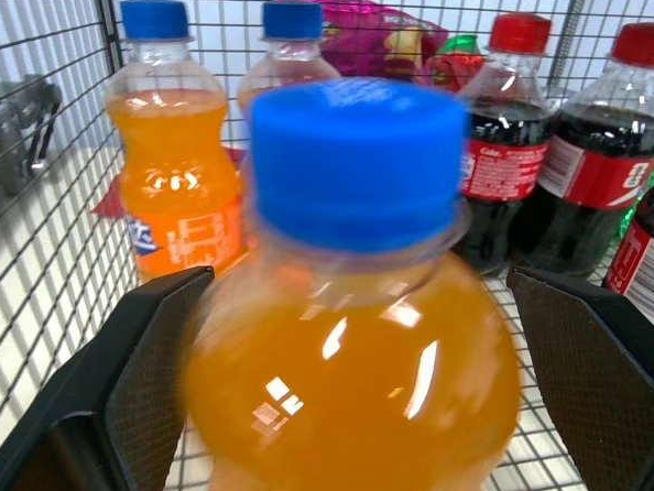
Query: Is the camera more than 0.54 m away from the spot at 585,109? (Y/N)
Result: N
